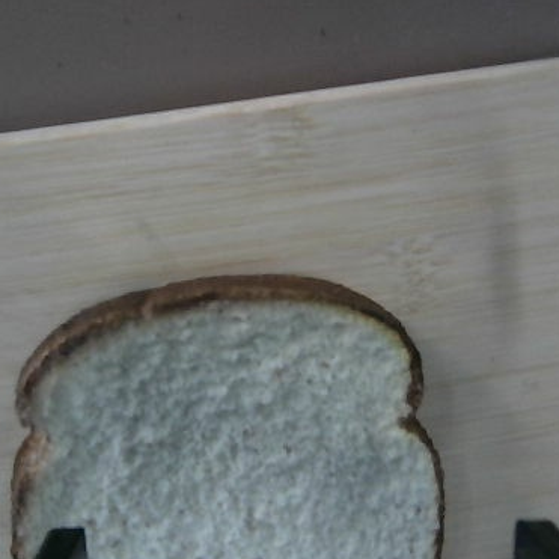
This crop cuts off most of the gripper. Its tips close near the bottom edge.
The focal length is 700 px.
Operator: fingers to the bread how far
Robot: 25 mm
